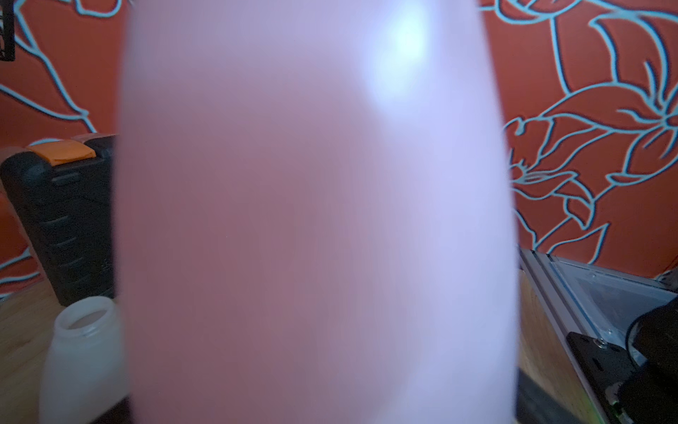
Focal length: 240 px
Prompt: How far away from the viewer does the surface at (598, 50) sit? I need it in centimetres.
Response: 37.8 cm

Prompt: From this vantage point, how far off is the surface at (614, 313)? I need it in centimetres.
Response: 38.6 cm

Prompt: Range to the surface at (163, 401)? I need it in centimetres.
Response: 6.7 cm

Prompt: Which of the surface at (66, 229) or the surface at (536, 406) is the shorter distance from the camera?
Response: The surface at (536, 406)

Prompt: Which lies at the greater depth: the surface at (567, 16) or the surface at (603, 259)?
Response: The surface at (603, 259)

